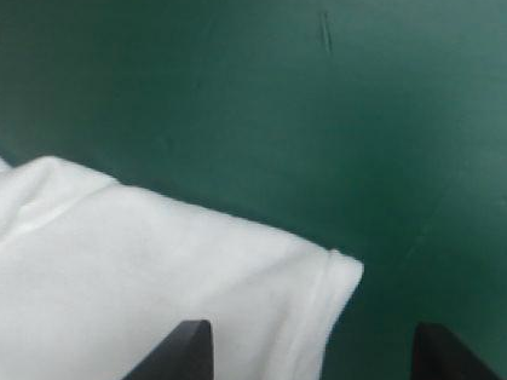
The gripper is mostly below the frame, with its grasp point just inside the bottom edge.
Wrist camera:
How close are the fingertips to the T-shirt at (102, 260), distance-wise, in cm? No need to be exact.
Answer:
~6 centimeters
